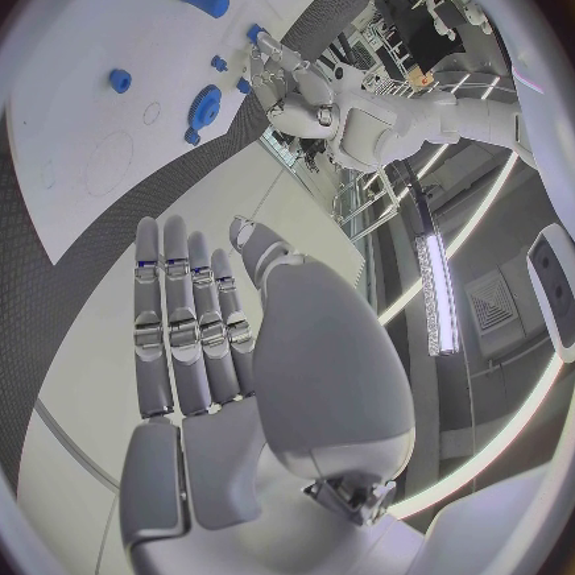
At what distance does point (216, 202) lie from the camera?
1190mm

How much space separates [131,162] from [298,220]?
1466mm

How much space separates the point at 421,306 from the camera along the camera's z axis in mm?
2101

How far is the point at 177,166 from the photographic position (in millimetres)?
269

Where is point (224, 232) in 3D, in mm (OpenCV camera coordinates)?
(-452, -321, 1224)

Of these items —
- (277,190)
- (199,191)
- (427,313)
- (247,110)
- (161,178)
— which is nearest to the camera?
(161,178)

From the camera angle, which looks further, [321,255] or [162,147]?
[321,255]

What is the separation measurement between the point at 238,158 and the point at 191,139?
1236mm

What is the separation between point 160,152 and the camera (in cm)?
18.8

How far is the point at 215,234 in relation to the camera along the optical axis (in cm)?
118.9

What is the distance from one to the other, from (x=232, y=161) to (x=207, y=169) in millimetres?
970

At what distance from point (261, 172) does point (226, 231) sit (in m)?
0.523

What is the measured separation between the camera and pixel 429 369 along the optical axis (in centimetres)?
175.5

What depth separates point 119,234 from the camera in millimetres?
207

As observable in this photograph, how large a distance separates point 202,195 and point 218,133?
0.961m

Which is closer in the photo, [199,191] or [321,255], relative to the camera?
[199,191]

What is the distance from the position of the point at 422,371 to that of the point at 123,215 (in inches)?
108.17

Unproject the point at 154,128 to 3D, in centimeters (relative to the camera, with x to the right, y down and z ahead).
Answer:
(-15.5, -15.5, 14.4)

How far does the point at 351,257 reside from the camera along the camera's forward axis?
1836mm

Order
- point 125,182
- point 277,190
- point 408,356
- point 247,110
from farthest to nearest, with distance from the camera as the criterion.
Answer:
point 408,356 → point 277,190 → point 247,110 → point 125,182

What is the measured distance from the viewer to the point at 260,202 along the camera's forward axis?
1.369 meters

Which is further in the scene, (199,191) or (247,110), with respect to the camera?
(199,191)

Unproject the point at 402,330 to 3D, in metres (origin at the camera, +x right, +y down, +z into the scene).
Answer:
(1.656, 0.480, 2.243)
